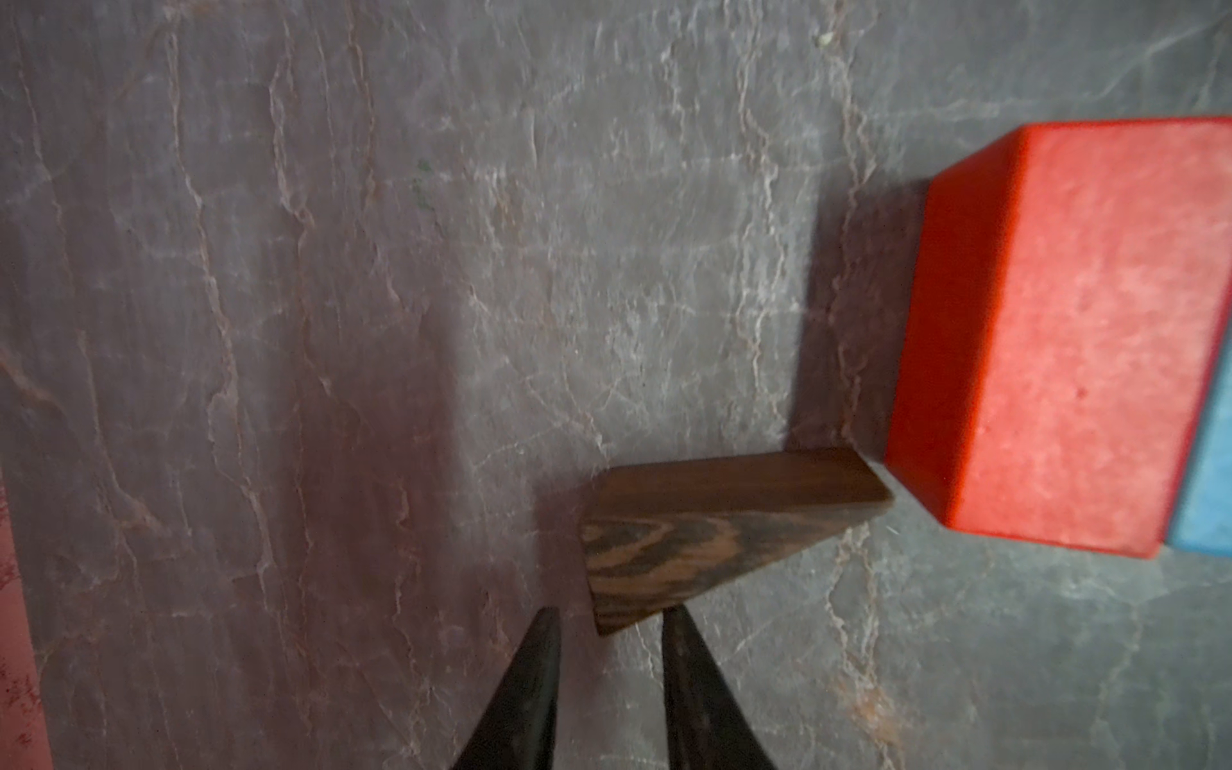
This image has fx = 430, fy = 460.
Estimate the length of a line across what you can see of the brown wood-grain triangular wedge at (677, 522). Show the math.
Actual size ≈ 6.3 cm
Edge pixels: (586, 562), (847, 449)
Size in the image = √((847 − 586)² + (562 − 449)²) = 284 px
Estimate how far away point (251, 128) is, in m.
0.13
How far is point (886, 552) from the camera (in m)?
0.10
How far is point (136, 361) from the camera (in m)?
0.16
